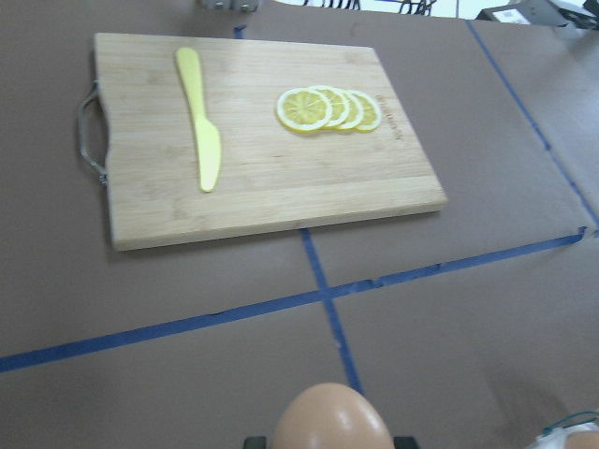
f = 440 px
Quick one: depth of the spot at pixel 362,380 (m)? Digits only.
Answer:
0.354
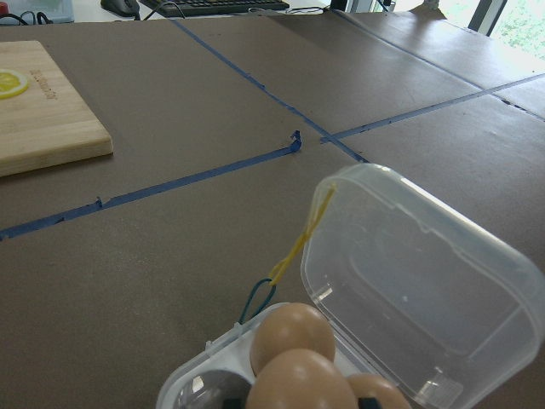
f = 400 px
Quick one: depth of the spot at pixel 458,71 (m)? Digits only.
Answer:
0.764
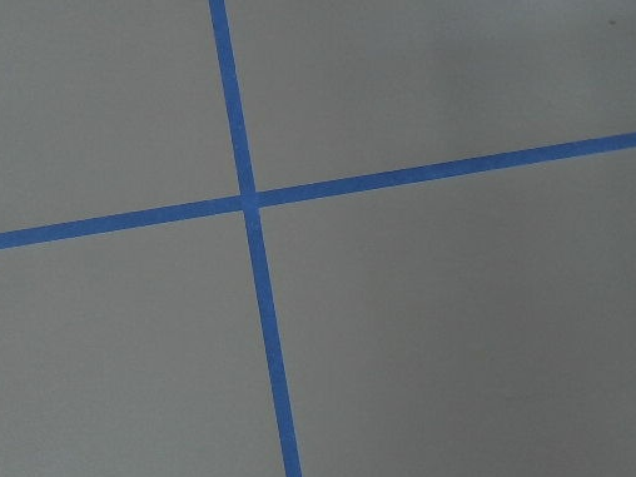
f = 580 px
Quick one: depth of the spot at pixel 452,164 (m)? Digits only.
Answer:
0.379
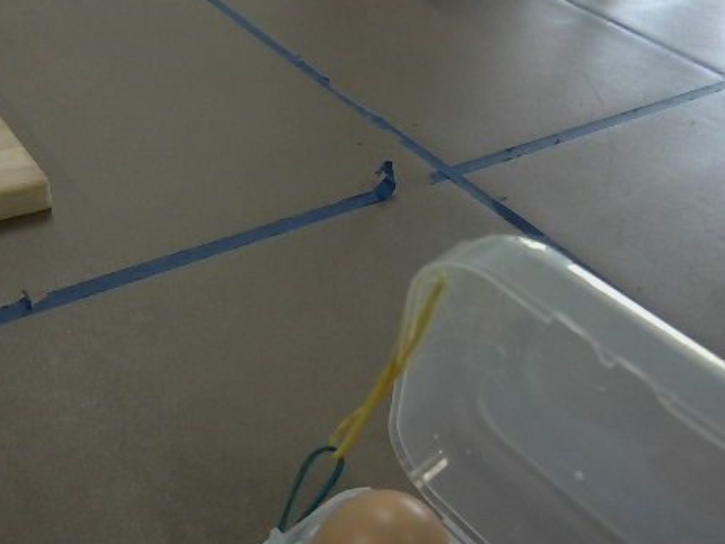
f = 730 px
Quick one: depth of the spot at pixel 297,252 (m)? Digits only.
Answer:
0.377
